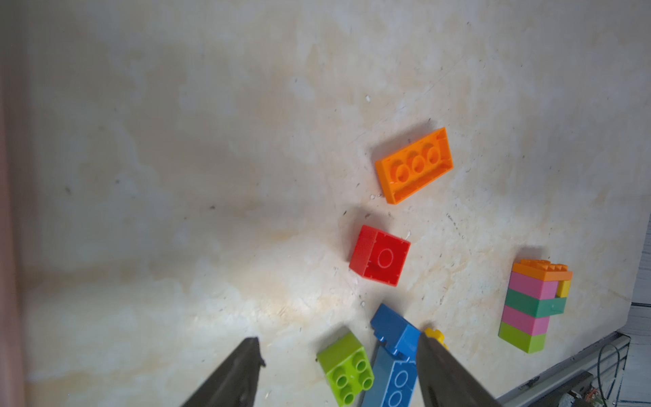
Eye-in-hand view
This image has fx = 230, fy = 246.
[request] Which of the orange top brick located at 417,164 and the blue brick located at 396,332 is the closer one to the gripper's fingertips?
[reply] The blue brick
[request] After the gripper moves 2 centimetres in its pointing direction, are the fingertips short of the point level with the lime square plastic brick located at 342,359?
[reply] Yes
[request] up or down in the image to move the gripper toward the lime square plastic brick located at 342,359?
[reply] Down
